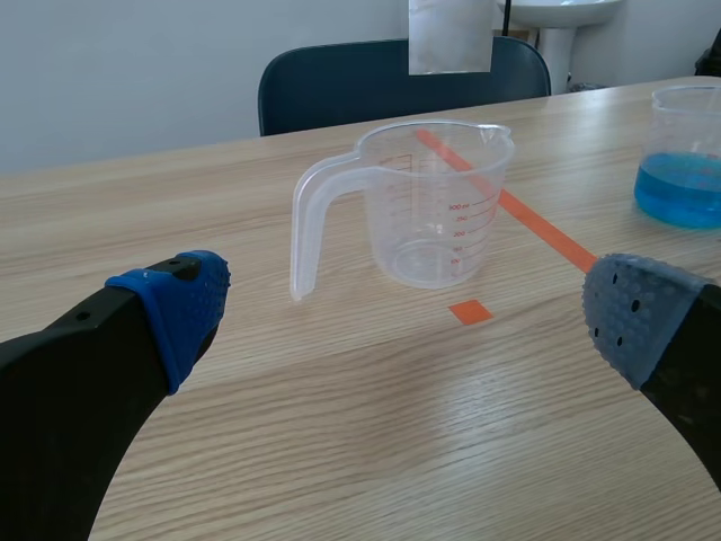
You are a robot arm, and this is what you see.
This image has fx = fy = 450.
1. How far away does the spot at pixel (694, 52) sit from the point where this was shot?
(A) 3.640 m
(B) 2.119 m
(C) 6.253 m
B
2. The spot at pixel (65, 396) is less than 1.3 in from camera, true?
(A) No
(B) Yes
A
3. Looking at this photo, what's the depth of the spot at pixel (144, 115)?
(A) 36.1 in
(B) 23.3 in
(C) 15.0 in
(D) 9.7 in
A
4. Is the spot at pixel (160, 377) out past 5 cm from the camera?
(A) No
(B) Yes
B
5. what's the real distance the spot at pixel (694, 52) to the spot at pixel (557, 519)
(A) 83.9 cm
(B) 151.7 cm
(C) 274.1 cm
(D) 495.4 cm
C
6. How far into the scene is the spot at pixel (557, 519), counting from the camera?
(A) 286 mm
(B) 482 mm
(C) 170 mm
C
